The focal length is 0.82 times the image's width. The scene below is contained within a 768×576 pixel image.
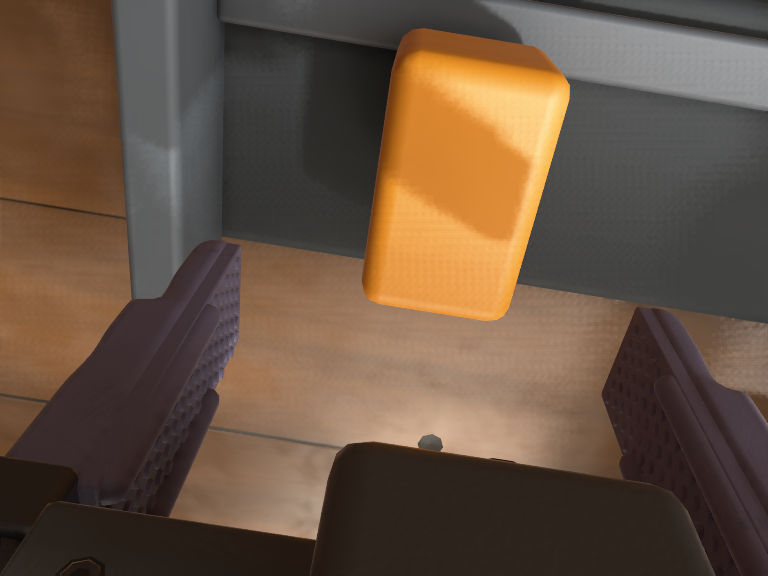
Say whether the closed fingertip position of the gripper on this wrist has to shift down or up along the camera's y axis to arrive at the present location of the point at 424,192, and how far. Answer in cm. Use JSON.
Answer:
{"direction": "up", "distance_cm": 3.9}

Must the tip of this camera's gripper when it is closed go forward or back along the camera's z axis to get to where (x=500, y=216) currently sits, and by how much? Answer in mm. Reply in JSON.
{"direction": "forward", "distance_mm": 47}

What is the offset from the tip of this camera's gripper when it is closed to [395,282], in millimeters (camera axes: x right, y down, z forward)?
(-7, -10, 62)

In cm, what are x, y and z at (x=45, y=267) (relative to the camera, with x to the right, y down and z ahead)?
(-19.0, -1.1, 35.3)

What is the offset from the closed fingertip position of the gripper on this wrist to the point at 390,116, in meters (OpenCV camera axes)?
(-0.009, -0.061, 0.037)

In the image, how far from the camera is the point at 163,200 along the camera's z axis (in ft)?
0.769

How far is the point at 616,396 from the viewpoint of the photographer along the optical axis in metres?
0.154

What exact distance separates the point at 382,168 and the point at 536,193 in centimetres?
5.0

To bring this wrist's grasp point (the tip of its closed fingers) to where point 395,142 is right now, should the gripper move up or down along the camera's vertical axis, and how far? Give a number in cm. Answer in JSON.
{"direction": "up", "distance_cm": 5.4}

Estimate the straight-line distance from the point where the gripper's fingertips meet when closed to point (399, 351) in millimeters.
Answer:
210

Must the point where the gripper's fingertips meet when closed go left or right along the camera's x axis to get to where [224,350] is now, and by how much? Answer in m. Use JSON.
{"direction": "left", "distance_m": 0.049}

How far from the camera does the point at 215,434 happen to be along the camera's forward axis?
408 millimetres

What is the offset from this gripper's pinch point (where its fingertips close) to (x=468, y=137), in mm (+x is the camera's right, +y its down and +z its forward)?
(14, -55, 35)

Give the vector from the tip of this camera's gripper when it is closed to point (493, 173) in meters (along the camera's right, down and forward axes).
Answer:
(0.023, -0.045, 0.040)

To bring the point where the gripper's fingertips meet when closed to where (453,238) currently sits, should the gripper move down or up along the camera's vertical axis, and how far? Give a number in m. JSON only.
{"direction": "up", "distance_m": 0.025}

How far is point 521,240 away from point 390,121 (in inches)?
2.30

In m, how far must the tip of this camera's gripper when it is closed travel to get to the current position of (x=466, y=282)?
0.063

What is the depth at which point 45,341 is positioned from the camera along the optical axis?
1.245 feet

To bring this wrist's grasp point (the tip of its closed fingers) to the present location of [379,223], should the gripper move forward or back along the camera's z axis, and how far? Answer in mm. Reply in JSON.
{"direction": "forward", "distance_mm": 53}

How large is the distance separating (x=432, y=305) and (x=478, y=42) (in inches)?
3.57
